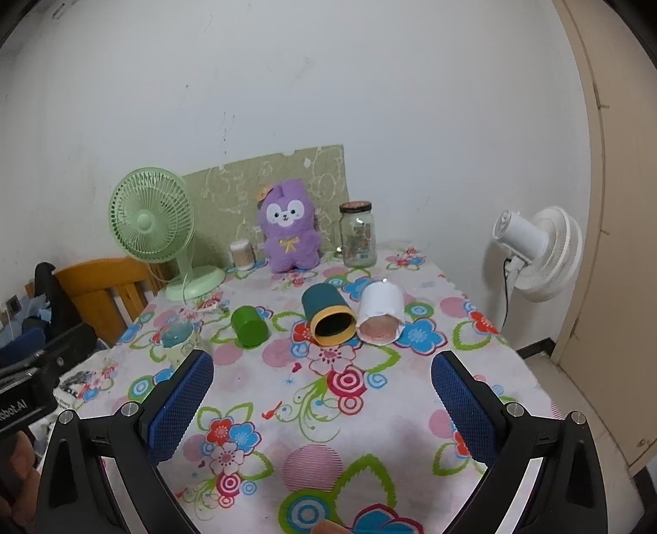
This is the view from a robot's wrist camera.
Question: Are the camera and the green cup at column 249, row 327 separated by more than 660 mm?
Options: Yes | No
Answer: No

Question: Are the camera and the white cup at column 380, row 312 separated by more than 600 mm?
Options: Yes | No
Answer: No

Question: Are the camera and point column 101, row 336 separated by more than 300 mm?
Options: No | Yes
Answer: Yes

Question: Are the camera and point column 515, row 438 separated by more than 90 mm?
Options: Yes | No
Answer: No

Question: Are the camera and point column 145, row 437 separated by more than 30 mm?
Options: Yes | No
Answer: Yes

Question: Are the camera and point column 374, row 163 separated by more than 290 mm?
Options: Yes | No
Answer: Yes

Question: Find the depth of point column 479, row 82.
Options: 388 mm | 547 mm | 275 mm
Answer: 547 mm

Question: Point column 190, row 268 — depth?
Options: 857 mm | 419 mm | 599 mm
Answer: 599 mm

